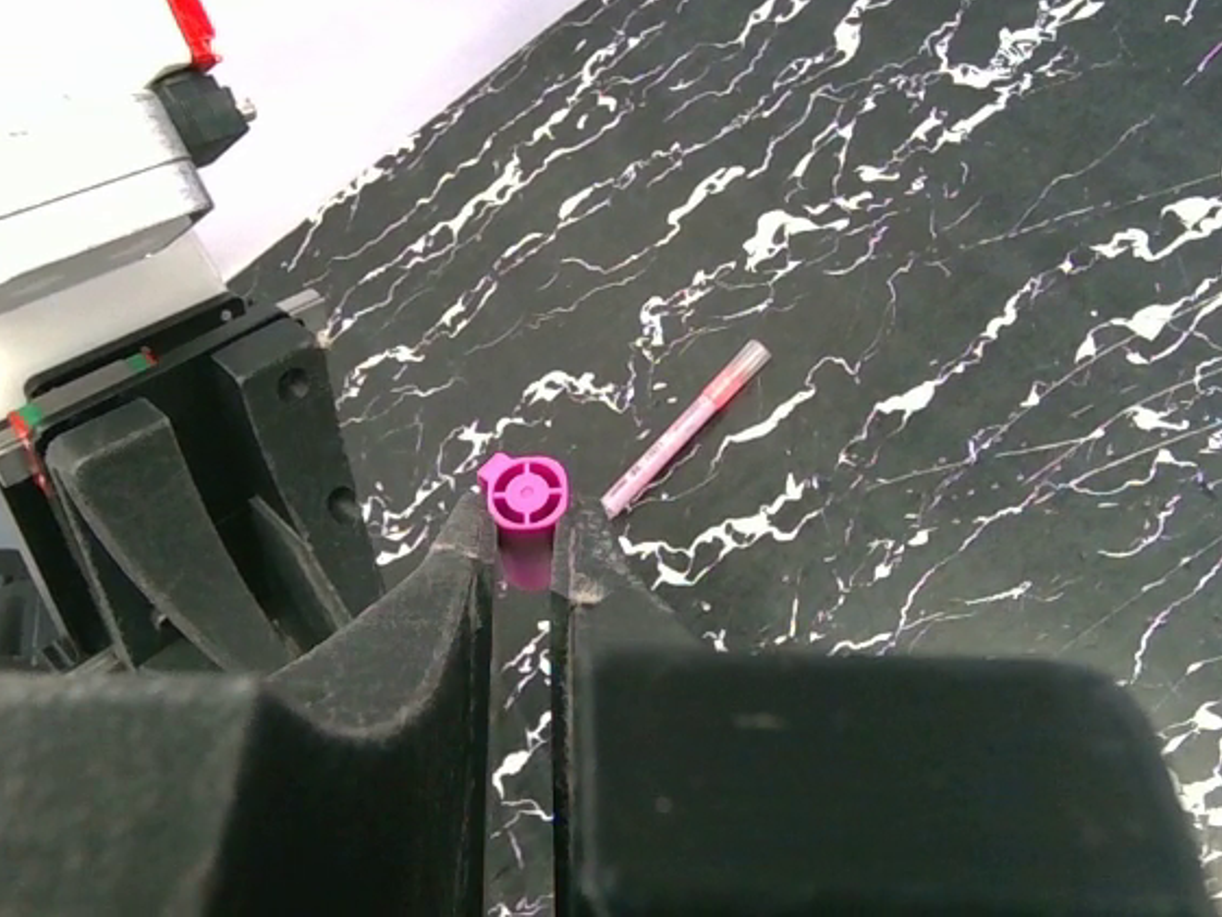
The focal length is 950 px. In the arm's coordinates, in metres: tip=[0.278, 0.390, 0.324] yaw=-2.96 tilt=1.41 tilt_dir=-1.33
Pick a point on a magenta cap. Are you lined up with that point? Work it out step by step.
Magenta cap: at (521, 482)
Going straight down, the gripper lands at: (835, 781)
Gap right in the image ≈ 0.005 m (measured in the arm's xy plane; from this camera angle, the point appears left of the landing spot)
Gap up in the image ≈ -0.001 m
Image right, in the arm's axes = (cos(yaw), sin(yaw)) = (cos(-2.96), sin(-2.96)) = (-0.984, -0.181)
Image up, in the arm's axes = (-sin(yaw), cos(yaw)) = (0.181, -0.984)
Move = gap right × image right + gap up × image up = 0.005 × (-0.984, -0.181) + (-0.001) × (0.181, -0.984) = (-0.005, 0.000) m
New position = tip + move = (0.278, 0.390) + (-0.005, 0.000) = (0.273, 0.390) m
Distance to move = √((-0.005)² + 0.000²) = 0.005 m
Lined up (within 0.02 m)? 0.005 < 0.02, so yes
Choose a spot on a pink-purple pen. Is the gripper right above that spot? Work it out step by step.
Pink-purple pen: at (752, 360)
Going straight down, the gripper lands at: (835, 781)
Gap right in the image ≈ -0.010 m
Gap up in the image ≈ 0.201 m
Image right, in the arm's axes = (cos(yaw), sin(yaw)) = (cos(-2.96), sin(-2.96)) = (-0.984, -0.181)
Image up, in the arm's axes = (-sin(yaw), cos(yaw)) = (0.181, -0.984)
Move = gap right × image right + gap up × image up = -0.010 × (-0.984, -0.181) + 0.201 × (0.181, -0.984) = (0.046, -0.196) m
New position = tip + move = (0.278, 0.390) + (0.046, -0.196) = (0.324, 0.194) m
Distance to move = √(0.046² + (-0.196)²) = 0.201 m
Lined up (within 0.02 m)? 0.201 ≥ 0.02, so no
